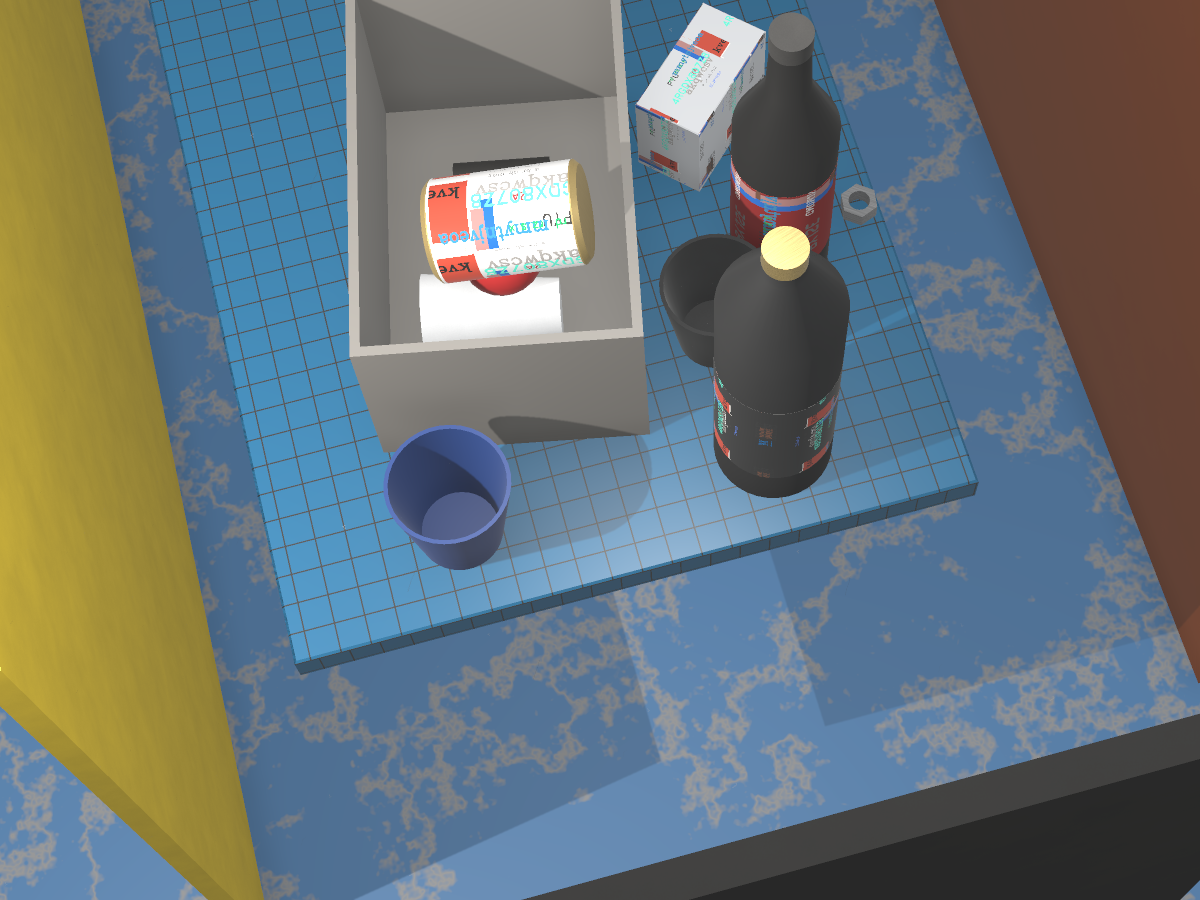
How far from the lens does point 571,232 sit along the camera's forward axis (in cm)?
150.6

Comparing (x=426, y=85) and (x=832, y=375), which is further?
(x=426, y=85)

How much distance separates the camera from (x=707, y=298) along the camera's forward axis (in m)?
1.687

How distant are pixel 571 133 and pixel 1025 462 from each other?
3.017 feet

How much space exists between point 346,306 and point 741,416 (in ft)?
1.190

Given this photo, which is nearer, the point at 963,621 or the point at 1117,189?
the point at 1117,189

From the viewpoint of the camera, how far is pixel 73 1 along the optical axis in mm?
2712

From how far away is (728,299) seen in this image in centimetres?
141.7

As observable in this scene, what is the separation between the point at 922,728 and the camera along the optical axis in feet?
7.767

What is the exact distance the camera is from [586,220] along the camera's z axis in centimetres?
153.6

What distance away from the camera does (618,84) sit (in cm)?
157.4

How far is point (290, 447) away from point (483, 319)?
0.582 feet

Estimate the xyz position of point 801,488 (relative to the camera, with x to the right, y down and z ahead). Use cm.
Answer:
(14.8, 2.8, 162.5)

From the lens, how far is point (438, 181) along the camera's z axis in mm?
1535

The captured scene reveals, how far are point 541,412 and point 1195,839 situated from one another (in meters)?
0.590

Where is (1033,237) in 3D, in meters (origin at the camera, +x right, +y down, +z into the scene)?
(0.500, -0.245, 2.554)

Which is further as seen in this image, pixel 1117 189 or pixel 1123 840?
pixel 1117 189
